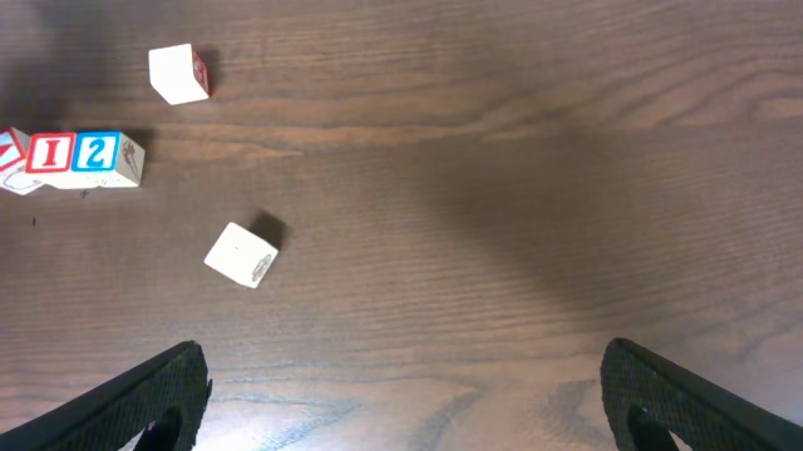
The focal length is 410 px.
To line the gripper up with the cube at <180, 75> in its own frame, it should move 15.8 cm left and 4.8 cm up.
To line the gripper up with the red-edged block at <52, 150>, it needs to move 23.4 cm left.
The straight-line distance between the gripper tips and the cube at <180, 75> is 28.7 cm.
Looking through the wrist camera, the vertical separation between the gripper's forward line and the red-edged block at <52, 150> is 0.3 cm up.
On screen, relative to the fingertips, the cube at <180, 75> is higher.
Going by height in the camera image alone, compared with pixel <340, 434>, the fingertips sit higher.
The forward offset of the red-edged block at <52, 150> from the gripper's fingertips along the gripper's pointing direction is 19.4 cm.
